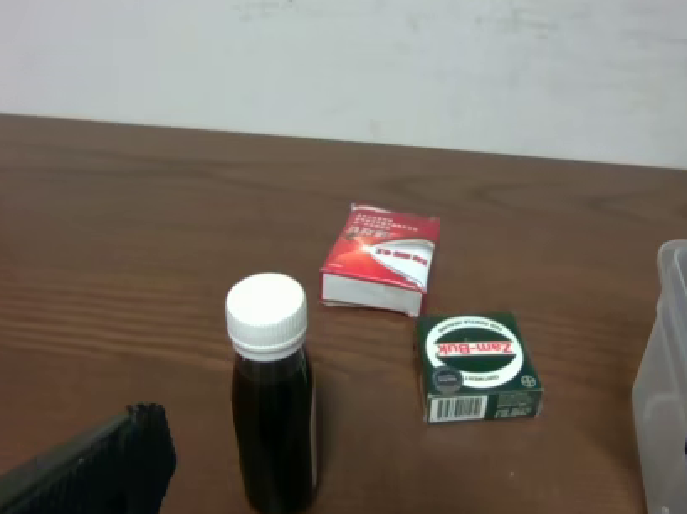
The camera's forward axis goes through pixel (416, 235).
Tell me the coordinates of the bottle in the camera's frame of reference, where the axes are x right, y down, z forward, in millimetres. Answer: (-55, 60, 208)
